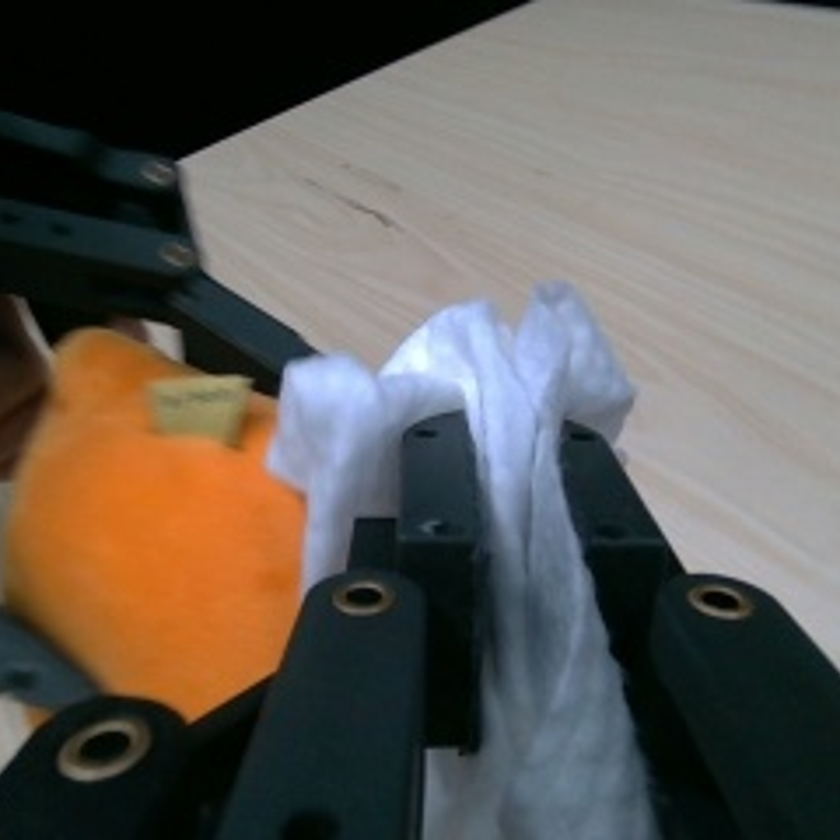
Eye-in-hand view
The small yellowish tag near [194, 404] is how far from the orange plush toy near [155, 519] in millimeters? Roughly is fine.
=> 17
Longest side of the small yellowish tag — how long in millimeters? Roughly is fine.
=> 14
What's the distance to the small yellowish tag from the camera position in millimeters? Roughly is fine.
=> 110
